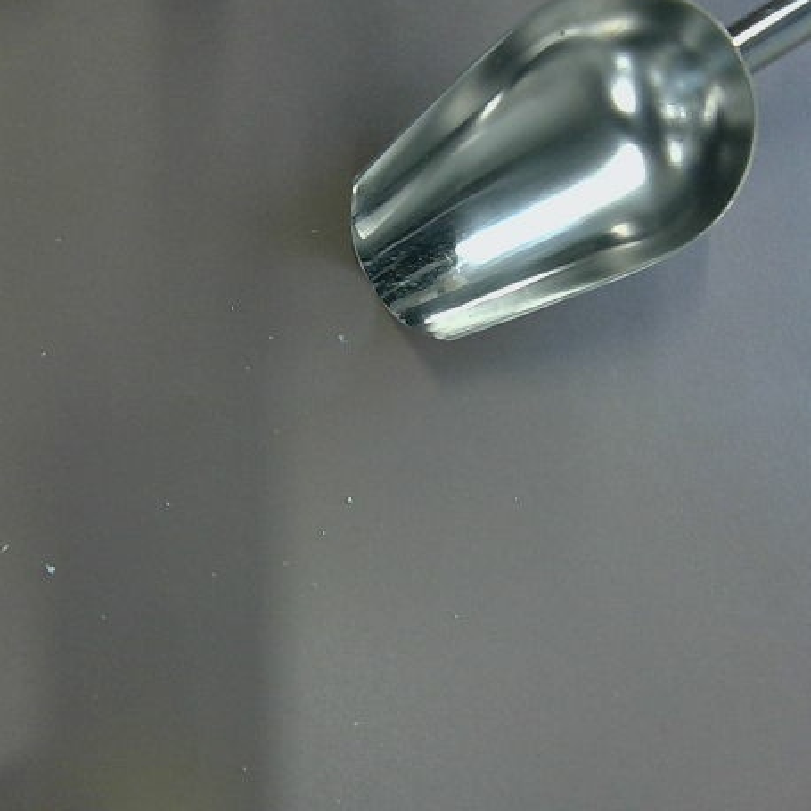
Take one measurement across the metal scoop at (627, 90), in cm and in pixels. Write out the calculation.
True size ≈ 9.3 cm
Edges: (550, 3), (728, 204)
Size in the image = √((728 − 550)² + (204 − 3)²) = 268 px
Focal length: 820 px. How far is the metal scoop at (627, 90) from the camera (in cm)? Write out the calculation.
Depth = focal length × true size ÷ size in the image = 820 × 9.3 ÷ 268 = 28.5 cm
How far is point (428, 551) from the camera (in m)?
0.321
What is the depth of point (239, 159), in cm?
32.1
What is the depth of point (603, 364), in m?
0.323
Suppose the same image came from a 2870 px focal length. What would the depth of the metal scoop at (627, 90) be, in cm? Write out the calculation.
Depth = focal length × true size ÷ size in the image = 2870 × 9.3 ÷ 268 = 99.6 cm
